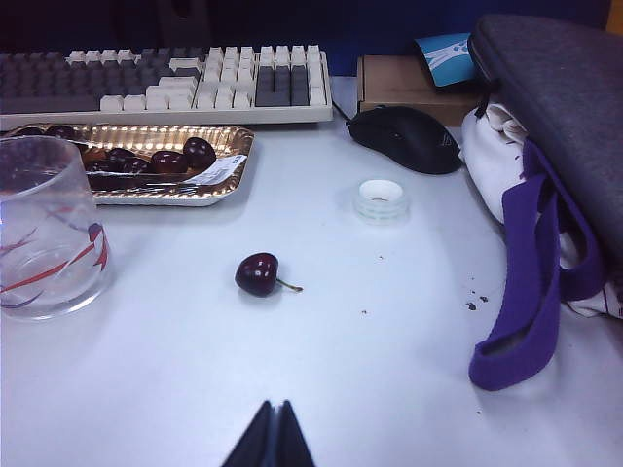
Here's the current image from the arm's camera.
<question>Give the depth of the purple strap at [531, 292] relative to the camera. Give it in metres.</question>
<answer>0.255 metres</answer>
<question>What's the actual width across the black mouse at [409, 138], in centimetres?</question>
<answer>5.6 centimetres</answer>
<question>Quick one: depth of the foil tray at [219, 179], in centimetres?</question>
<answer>37.0 centimetres</answer>
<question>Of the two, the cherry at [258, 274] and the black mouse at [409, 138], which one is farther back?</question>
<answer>the black mouse</answer>
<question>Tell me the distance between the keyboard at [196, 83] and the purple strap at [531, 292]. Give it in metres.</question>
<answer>0.409 metres</answer>
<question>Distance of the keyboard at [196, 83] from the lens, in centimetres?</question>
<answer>50.0 centimetres</answer>
